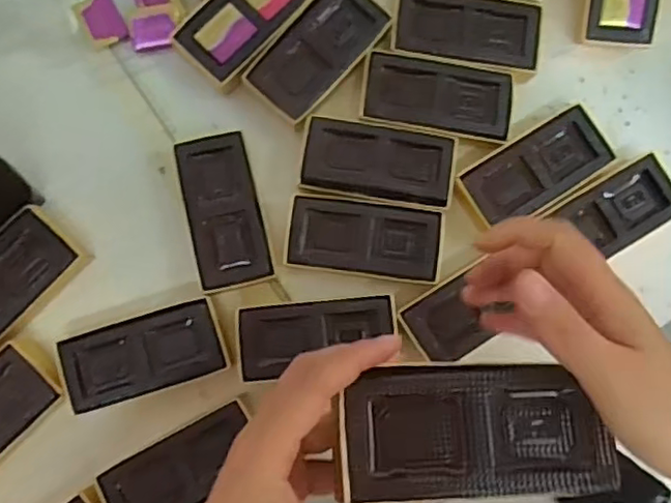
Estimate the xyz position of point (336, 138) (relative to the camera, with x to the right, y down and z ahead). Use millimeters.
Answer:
(1, -85, 486)

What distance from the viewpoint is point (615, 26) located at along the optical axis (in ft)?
1.62

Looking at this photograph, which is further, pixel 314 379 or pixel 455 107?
pixel 455 107

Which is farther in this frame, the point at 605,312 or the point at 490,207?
the point at 490,207

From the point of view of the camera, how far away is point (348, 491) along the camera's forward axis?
0.859ft

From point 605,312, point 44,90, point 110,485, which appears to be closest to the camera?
point 605,312

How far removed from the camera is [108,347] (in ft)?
1.59

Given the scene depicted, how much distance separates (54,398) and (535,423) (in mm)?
350

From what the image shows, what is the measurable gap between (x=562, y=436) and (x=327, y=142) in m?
0.29

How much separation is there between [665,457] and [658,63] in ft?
1.29

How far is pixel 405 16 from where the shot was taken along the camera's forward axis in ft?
1.62

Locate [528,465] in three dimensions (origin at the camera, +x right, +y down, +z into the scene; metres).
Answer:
(0.080, 0.089, 0.266)

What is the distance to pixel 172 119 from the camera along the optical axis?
518mm

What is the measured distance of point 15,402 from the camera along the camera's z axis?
471 mm

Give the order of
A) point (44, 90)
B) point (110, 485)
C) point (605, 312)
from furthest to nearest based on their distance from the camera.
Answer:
point (44, 90)
point (110, 485)
point (605, 312)

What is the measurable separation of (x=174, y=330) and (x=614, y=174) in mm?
350

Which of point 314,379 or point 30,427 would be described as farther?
point 30,427

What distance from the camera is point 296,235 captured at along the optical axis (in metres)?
0.48

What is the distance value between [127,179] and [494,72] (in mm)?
296

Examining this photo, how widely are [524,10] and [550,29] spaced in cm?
4.3

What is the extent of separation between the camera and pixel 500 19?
0.50m

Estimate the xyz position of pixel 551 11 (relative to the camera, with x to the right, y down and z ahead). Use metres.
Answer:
(0.177, -0.197, 0.521)

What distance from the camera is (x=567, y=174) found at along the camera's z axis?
48.5 cm
